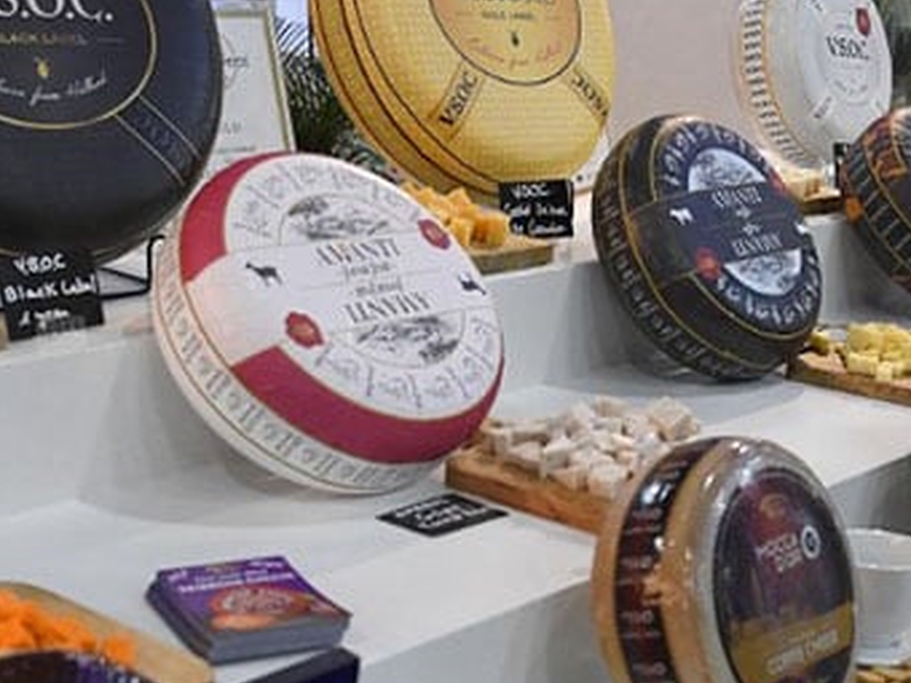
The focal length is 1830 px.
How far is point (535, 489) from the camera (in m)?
1.92
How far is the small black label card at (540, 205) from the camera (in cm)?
251.2
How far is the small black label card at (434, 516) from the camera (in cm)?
189.3
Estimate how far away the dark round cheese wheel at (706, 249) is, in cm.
236.5
